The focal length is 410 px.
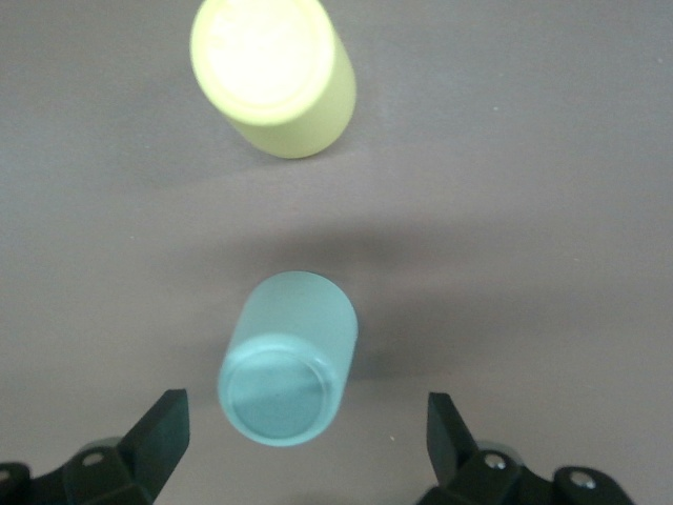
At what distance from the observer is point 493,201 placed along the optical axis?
0.807 feet

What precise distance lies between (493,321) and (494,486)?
6.94 inches

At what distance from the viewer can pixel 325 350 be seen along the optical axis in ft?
0.614

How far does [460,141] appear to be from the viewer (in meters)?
0.240

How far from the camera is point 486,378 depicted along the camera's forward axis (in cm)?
26.7

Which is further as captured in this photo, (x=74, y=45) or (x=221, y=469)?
(x=221, y=469)

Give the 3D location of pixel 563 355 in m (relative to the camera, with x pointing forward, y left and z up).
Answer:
(0.263, -0.146, -0.066)

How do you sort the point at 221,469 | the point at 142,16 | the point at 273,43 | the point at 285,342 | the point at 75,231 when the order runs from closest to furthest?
the point at 273,43 < the point at 285,342 < the point at 142,16 < the point at 75,231 < the point at 221,469

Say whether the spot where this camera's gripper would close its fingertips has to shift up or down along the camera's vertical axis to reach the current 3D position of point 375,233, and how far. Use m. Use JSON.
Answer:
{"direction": "up", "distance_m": 0.073}

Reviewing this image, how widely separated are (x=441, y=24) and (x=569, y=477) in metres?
0.226

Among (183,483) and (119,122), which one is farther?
(183,483)

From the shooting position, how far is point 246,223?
0.252 meters

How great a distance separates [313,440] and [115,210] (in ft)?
0.654

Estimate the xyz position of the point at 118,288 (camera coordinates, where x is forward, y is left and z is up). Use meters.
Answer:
(0.261, 0.143, -0.022)

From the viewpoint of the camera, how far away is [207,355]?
0.882ft

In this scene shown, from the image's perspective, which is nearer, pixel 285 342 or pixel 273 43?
pixel 273 43

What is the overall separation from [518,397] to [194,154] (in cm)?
26.0

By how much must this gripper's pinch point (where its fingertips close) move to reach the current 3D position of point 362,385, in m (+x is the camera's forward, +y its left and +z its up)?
(0.106, -0.026, -0.028)

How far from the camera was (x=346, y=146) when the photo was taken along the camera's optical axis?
242 millimetres

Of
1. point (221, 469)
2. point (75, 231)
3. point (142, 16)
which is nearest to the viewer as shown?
point (142, 16)

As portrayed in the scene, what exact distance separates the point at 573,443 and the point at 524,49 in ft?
0.837

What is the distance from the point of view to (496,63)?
0.232m

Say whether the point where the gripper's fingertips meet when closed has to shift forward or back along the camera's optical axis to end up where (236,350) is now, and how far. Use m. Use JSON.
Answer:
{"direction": "forward", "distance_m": 0.019}

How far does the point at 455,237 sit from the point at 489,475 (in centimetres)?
16.8

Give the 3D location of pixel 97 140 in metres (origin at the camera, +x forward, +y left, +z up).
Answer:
(0.244, 0.146, 0.069)

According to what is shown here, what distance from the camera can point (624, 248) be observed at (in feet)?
0.818

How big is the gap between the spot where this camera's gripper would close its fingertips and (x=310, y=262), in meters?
0.107
